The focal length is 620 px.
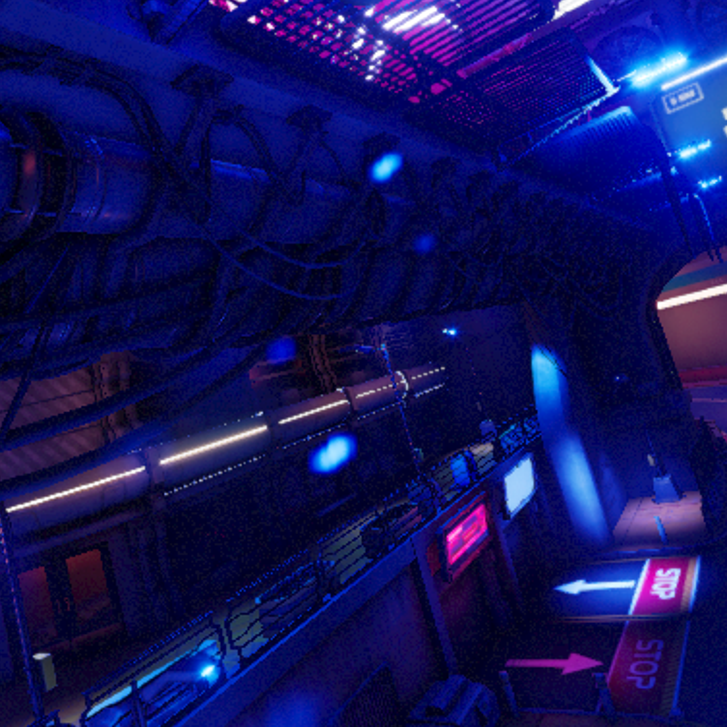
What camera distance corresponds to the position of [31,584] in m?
17.3

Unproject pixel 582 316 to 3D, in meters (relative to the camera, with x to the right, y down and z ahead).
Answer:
(11.25, -2.59, 31.64)

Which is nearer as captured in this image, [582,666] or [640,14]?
[582,666]

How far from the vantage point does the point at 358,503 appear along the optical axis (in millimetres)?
26021

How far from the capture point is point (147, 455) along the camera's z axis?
17.4 meters

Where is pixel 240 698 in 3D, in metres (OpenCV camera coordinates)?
(-2.22, 5.96, 12.03)

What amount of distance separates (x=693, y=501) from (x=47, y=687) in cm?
2666

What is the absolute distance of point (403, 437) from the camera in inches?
1194

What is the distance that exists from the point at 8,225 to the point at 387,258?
706 cm

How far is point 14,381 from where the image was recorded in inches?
661

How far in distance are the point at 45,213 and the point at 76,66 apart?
1150 millimetres

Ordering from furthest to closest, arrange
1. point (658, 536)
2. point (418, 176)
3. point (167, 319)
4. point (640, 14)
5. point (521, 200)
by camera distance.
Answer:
point (640, 14), point (658, 536), point (521, 200), point (418, 176), point (167, 319)

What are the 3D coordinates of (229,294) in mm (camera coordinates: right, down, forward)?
(-1652, -882, 7558)

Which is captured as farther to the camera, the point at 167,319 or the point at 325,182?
the point at 325,182

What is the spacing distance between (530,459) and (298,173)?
21514 millimetres

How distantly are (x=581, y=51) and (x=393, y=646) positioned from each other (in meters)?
14.4

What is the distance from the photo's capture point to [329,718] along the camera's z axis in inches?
558

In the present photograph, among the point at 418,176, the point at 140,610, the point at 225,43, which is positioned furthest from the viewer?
the point at 140,610

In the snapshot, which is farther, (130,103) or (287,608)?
(287,608)

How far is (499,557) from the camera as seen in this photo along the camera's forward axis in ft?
73.2

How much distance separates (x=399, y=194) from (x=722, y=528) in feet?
69.9

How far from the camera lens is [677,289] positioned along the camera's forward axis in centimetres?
5931

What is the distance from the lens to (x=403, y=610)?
17.2 meters
